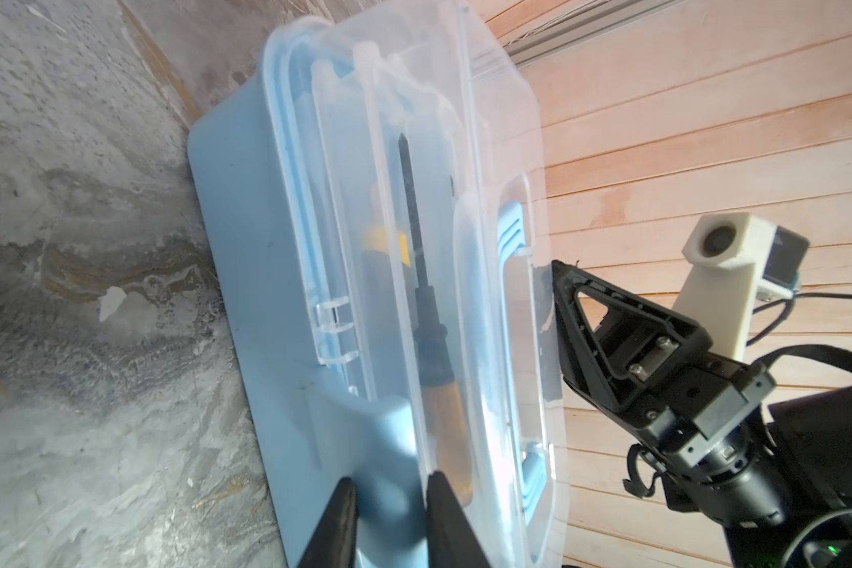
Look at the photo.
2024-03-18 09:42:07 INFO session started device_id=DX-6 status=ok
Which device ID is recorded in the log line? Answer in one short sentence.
The device ID is DX-6.
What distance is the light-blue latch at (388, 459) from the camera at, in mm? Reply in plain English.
87 millimetres, roughly.
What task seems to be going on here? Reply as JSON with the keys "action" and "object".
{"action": "working the latch", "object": "light-blue box with a clear lid"}
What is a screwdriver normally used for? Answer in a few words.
Turning screws
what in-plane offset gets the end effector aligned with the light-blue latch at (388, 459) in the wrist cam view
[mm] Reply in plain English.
Adjust 0 millimetres to the right and 14 millimetres up.
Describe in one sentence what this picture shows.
A gripper is at the latch of a light-blue box with a clear lid and tools inside, on a grey marbled surface, with a black robot arm on the other side.
